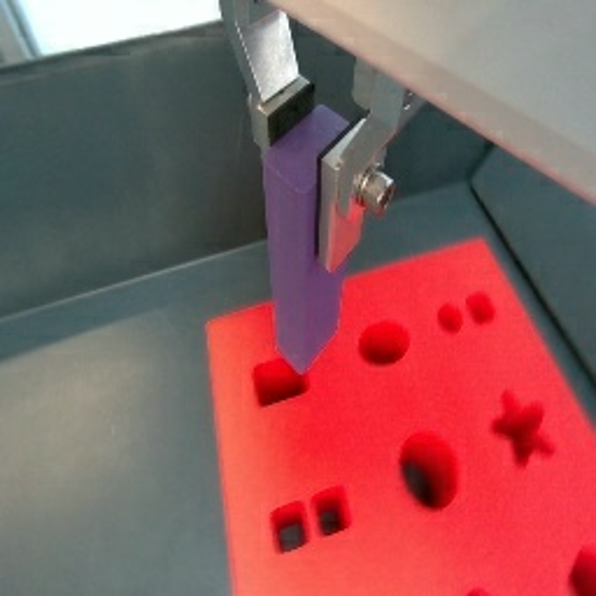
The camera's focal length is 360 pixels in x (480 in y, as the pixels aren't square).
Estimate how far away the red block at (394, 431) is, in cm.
22.9
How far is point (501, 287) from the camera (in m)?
0.28
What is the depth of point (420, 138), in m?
0.36
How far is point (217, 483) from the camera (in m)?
0.27
